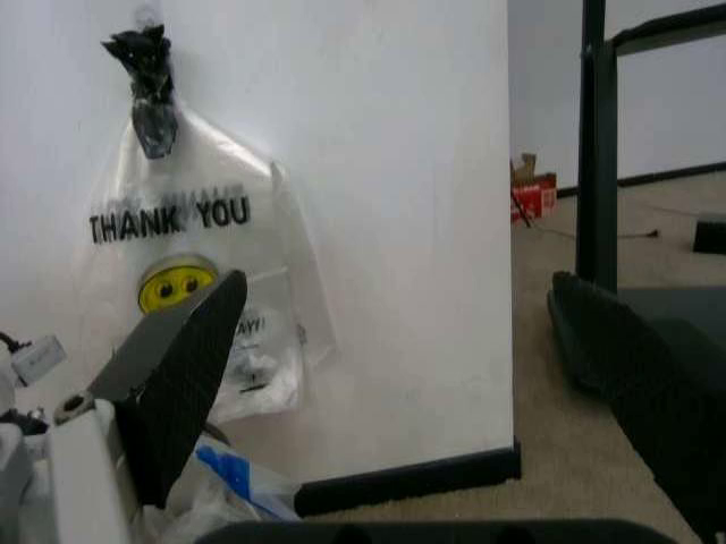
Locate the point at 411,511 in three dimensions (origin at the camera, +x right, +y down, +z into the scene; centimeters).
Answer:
(9.3, 31.4, 64.7)

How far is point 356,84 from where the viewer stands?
54.1 cm

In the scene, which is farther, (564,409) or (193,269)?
(564,409)

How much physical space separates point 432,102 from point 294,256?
272 millimetres

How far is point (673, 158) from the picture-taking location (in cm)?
280.4

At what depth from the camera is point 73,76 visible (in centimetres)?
52.1

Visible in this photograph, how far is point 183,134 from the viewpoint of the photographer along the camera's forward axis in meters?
0.52

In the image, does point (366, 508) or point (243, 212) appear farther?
point (366, 508)

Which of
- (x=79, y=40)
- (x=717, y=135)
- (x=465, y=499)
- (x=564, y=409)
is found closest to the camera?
(x=79, y=40)

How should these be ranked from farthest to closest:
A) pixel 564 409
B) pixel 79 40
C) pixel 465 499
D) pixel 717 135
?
pixel 717 135 → pixel 564 409 → pixel 465 499 → pixel 79 40

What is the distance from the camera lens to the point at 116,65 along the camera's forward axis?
52.2 centimetres

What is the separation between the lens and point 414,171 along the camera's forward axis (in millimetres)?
568

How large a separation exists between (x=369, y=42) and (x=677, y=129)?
10.862 feet

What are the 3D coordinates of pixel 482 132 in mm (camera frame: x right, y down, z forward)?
(190, -164, 561)

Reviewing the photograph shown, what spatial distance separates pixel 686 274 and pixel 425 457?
1.88 meters

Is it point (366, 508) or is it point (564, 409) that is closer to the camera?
point (366, 508)

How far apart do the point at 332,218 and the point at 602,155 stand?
0.77 m

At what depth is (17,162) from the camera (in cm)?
54.0

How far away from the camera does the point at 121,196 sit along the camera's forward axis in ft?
1.70

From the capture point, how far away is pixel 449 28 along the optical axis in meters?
0.53

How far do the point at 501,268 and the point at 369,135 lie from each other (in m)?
0.27

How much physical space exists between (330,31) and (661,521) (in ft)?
2.51

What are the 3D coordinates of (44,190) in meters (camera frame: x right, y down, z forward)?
(-0.473, -0.095, 0.548)
